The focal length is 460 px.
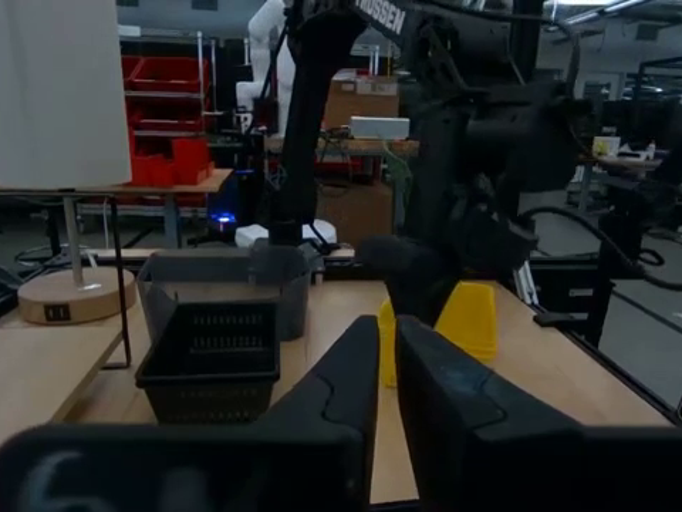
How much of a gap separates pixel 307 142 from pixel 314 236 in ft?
0.75

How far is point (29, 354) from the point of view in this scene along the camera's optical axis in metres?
0.44

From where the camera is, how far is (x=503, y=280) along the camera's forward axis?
0.76m

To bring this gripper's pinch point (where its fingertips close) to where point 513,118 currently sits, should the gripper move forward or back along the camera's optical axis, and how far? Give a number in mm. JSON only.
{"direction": "forward", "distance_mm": 212}

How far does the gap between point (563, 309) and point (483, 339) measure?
32.6 centimetres

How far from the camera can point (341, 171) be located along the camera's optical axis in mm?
2519

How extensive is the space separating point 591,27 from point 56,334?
5.00 meters

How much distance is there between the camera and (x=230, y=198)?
10.336ft

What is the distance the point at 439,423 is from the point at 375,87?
247.1cm

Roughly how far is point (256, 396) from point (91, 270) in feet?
1.44

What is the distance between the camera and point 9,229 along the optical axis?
382.8 cm

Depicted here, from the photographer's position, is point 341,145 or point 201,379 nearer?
point 201,379

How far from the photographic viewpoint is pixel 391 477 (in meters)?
0.35

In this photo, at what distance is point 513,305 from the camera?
677mm

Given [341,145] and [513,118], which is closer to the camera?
[513,118]

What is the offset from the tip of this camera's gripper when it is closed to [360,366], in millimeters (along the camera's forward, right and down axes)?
(-32, -10, -2)

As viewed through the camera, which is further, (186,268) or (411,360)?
(186,268)

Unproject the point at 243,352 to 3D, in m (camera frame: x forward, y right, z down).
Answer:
(0.505, -0.106, 0.105)

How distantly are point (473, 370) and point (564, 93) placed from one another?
29.0 cm

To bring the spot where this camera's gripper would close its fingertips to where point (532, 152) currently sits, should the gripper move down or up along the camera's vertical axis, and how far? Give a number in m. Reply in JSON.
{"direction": "up", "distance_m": 0.090}

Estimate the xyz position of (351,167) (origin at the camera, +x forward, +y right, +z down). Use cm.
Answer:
(251.0, 6.0, -48.3)

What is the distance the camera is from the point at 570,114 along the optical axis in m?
0.30

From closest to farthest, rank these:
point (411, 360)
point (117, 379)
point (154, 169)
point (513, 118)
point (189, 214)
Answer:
point (411, 360), point (513, 118), point (117, 379), point (154, 169), point (189, 214)

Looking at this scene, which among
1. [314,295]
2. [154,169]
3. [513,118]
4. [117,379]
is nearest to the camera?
[513,118]

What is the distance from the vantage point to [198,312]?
0.50 metres

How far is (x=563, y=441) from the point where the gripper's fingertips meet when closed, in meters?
0.07

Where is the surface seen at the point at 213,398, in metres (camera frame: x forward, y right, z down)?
(0.380, -0.105, 0.118)
